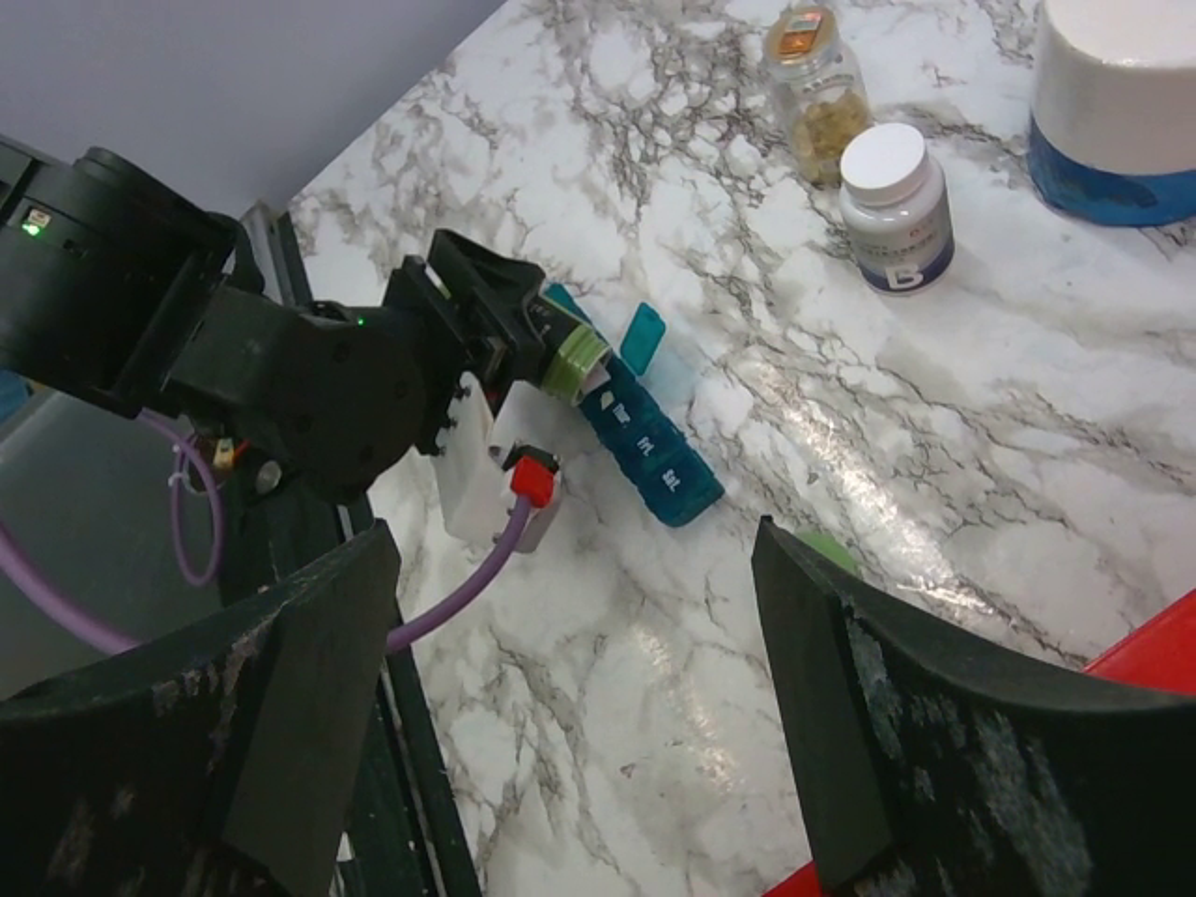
### I need the width of the pill organizer. No need to be exact.
The pill organizer is roughly 4 cm across.

### What's the overall length of the white-capped bottle seen at column 892, row 206? No need to be exact.
The length of the white-capped bottle seen at column 892, row 206 is about 9 cm.

### How far does the amber bottle seen at column 817, row 85 lie from the point of view of this shot? No need to be exact.
The distance between the camera and the amber bottle seen at column 817, row 85 comes out to 40 cm.

